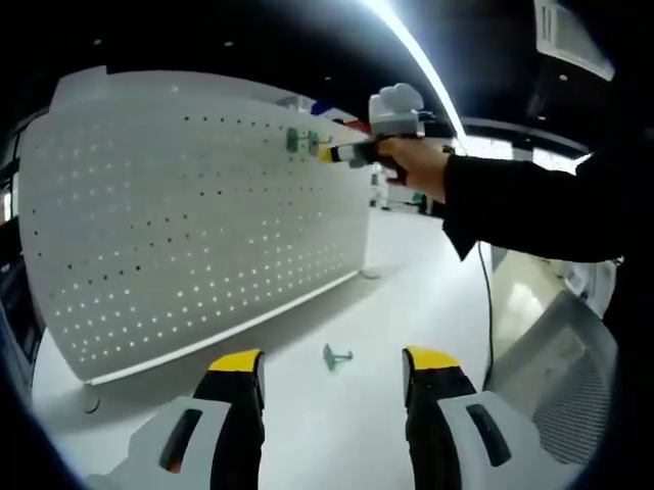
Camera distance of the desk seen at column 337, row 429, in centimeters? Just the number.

18.0

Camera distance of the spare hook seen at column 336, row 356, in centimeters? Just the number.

29.5

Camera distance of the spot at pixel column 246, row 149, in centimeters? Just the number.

27.4

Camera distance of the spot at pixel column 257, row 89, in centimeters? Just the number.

236.7

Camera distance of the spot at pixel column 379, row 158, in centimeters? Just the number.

28.8

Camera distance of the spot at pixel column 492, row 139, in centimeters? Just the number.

365.2

